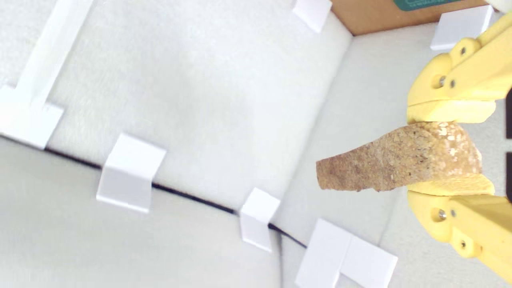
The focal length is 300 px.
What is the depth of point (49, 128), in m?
0.402
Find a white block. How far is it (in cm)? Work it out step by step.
Pixel: (136, 157)
Endpoints: (121, 206), (140, 140)
Size in the image = √((140 − 121)² + (206 − 140)²) = 69 px
True size ≈ 10.3 cm
Depth = focal length × true size ÷ size in the image = 300 × 10.3 ÷ 69 = 44.8 cm
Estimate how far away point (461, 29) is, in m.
0.471
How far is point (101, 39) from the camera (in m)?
0.404
